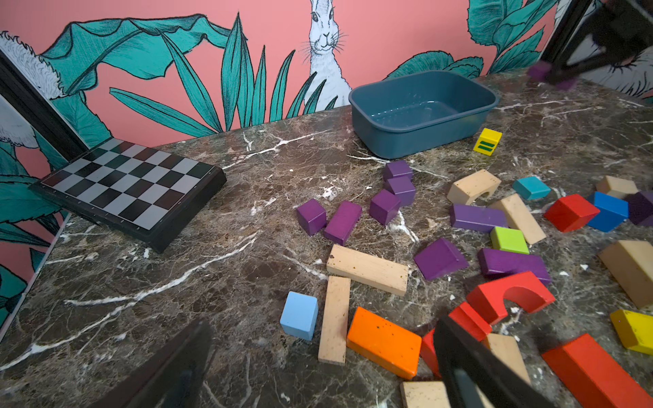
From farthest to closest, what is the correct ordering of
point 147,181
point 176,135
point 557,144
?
point 176,135, point 557,144, point 147,181

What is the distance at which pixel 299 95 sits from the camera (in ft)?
1.758

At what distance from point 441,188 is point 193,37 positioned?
0.497 metres

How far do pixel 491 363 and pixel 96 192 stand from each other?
0.484m

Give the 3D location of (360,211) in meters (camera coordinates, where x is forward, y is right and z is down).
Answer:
(0.315, 0.054, 0.018)

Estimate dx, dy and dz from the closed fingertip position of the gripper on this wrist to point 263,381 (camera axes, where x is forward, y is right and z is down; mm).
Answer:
(112, -52, 106)

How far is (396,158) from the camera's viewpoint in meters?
0.398

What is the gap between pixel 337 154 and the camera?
0.423 m

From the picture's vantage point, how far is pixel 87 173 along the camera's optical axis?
0.378 m

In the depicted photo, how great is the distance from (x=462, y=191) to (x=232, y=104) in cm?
47.0

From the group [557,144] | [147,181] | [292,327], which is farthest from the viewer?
[557,144]

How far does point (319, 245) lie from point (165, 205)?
22.1 cm

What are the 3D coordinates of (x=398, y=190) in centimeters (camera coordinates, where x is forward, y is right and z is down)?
(31.3, 10.6, -0.9)

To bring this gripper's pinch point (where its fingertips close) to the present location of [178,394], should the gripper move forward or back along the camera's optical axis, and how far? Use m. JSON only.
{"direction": "back", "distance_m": 0.017}

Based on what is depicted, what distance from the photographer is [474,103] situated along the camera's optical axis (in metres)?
0.437

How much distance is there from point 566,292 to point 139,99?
706 millimetres

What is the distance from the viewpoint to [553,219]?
296 mm

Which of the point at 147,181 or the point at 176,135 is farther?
the point at 176,135

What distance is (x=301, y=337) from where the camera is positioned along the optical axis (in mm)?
222

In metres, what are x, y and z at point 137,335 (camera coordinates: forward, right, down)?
(0.239, -0.192, 0.135)

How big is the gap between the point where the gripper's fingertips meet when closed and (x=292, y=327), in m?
0.130

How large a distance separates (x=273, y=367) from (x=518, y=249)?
0.291 metres

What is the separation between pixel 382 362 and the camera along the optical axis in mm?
198

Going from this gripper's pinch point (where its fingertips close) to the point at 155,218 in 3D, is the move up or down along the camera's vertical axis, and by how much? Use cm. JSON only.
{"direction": "up", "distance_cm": 2.5}

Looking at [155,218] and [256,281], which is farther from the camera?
[155,218]

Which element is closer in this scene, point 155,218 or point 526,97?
point 155,218

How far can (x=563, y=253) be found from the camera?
0.889 feet
